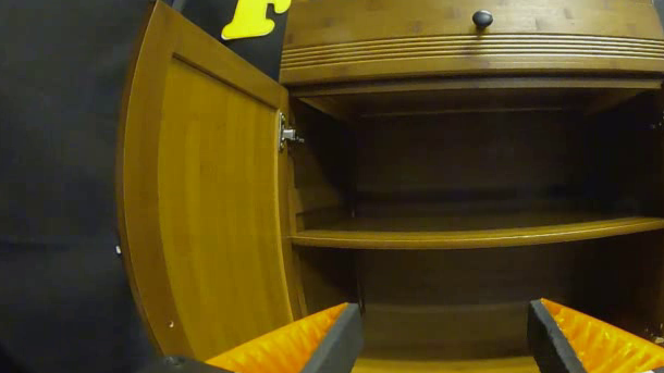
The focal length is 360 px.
1. which one is more distant the surface at <186, 316> or the surface at <388, 143>
Looks like the surface at <388, 143>.
2. Report the depth value at the surface at <250, 162>. Roughly is fine.
Maybe 40 centimeters.
3. Is the surface at <484, 314> more in the foreground than the surface at <299, 20>?
no
4. How far is the surface at <516, 308> from me, looking through this camera? Roughly is fine.
Somewhere near 71 centimeters.
5. Tell me the distance from the viewpoint to the surface at <317, 16>. Roughly is fine.
It's 47 centimeters away.
6. how far between the surface at <388, 143> and the surface at <250, 162>
Roughly is fine.
Just about 49 centimeters.
7. How far does the surface at <516, 308> sit from the surface at <317, 16>? Roughly is fine.
Straight line: 82 centimeters.
